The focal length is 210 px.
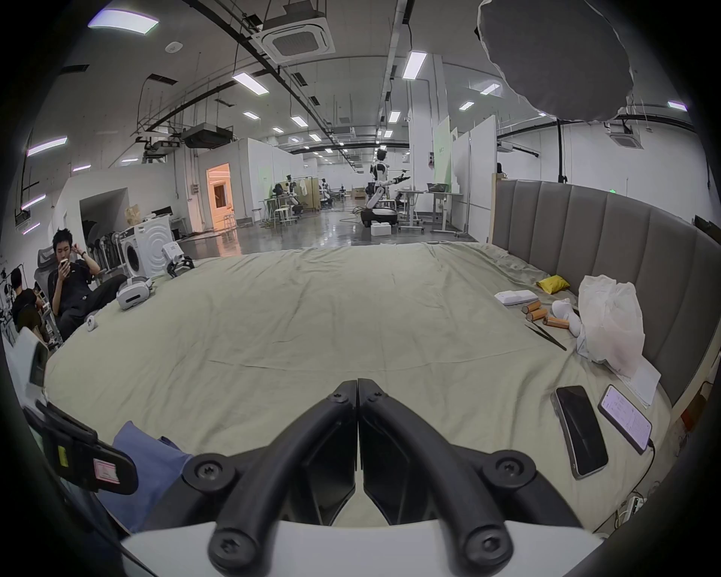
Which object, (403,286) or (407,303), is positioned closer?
(407,303)

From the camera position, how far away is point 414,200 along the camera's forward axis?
3.754 metres

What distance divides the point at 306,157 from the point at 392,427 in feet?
25.498

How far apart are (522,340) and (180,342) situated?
0.745 metres

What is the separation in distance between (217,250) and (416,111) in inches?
234.70

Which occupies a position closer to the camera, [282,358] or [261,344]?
[282,358]

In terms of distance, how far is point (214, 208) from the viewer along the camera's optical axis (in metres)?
5.909

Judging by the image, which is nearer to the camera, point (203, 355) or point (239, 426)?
point (239, 426)

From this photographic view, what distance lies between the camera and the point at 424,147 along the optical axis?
471.4 centimetres

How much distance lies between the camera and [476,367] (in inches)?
12.12

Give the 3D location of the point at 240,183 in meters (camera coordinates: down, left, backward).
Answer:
(-3.364, 3.840, -5.603)

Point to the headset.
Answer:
[133,296]

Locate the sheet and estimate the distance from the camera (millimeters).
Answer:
(313, 321), 454 millimeters

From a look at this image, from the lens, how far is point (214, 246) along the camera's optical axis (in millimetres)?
4026

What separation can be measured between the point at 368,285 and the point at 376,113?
7817 millimetres

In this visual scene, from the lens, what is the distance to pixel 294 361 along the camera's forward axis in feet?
1.128

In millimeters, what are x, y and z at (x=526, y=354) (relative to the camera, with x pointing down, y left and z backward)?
(123, -311, -310)

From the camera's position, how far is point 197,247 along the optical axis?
4.180 meters

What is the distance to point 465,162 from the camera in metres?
2.826
